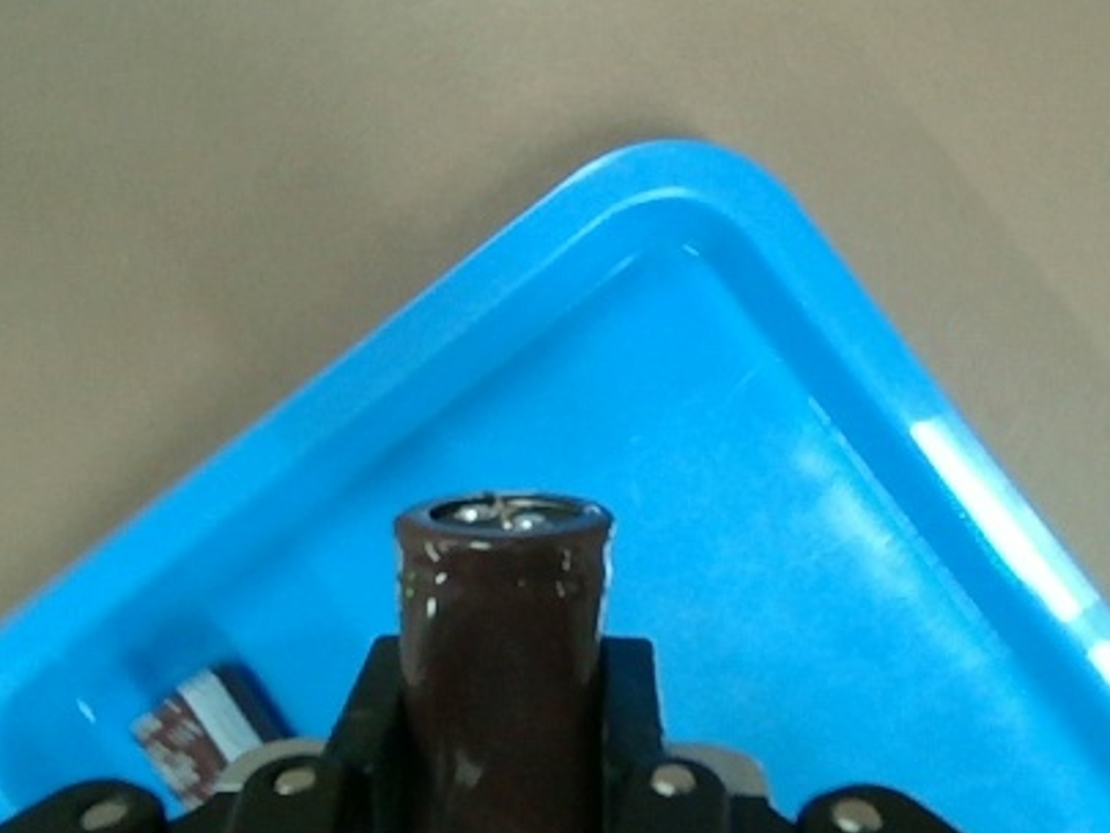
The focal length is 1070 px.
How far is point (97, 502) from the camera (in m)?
0.30
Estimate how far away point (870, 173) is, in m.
0.28
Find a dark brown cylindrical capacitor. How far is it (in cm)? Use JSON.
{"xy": [502, 722], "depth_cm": 13.0}
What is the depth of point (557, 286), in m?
0.27
